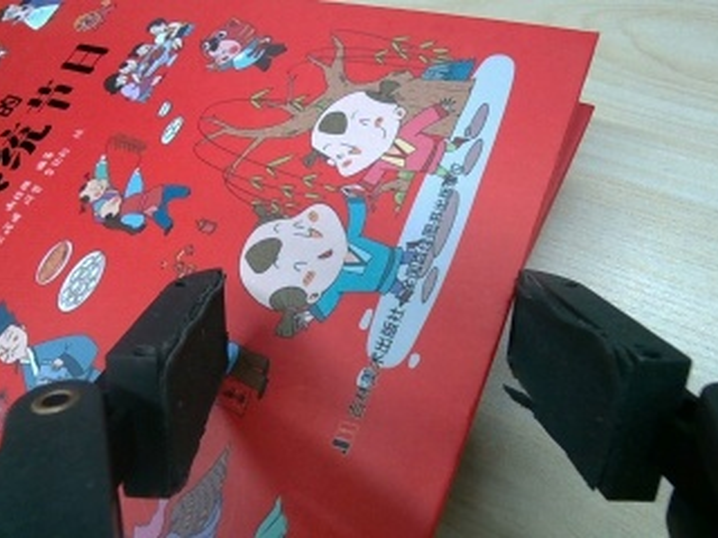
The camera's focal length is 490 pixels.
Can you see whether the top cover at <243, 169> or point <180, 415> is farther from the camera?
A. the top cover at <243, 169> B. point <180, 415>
A
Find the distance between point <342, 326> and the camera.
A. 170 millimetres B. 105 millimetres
B
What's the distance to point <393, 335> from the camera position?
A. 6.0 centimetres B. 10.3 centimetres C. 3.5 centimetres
B
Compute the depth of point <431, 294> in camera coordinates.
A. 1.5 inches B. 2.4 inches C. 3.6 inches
C
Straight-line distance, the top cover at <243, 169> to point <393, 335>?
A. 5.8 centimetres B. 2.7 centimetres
A
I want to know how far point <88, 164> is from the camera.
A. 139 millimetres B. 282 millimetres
A
